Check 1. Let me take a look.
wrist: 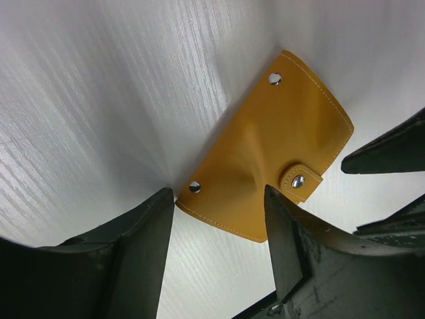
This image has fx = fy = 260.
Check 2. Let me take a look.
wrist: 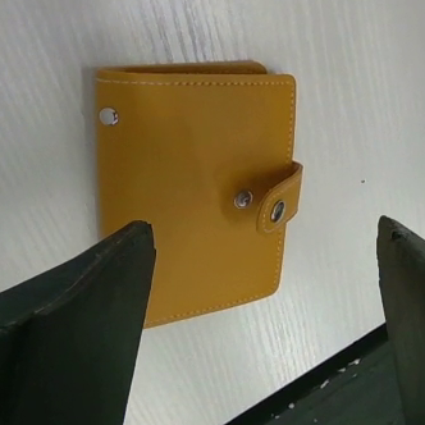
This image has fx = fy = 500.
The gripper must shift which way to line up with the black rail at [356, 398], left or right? In this image, the black rail at [356, 398] sits on the gripper's right.
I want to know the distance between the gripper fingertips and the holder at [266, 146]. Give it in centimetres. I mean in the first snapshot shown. The gap between the jaw tips and the holder at [266, 146] is about 4 cm.
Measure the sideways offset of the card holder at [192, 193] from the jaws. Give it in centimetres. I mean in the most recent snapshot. The sideways correction needed to align the end effector with the card holder at [192, 193] is 3 cm left.
